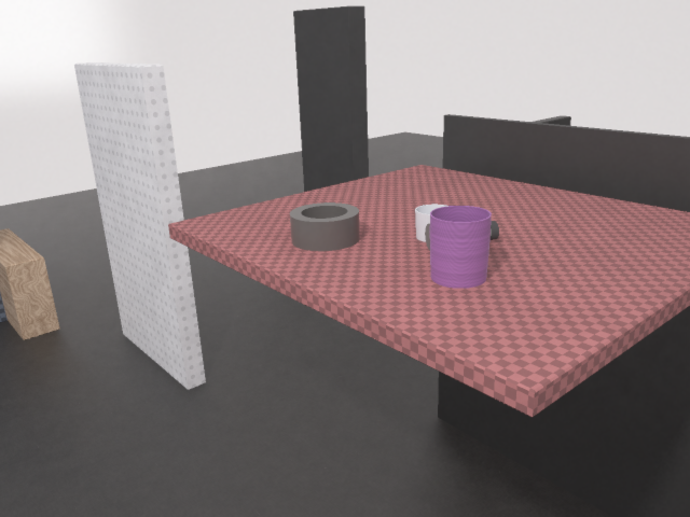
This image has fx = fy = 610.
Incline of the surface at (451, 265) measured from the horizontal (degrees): 88
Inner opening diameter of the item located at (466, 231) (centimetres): 7.6
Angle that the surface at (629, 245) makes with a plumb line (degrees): 90
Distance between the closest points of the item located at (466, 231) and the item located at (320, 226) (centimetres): 15.1
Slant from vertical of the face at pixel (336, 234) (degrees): 0
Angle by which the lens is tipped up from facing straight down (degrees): 70
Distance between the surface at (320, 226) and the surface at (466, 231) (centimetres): 25.7
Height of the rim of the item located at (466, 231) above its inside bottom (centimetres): 8.7
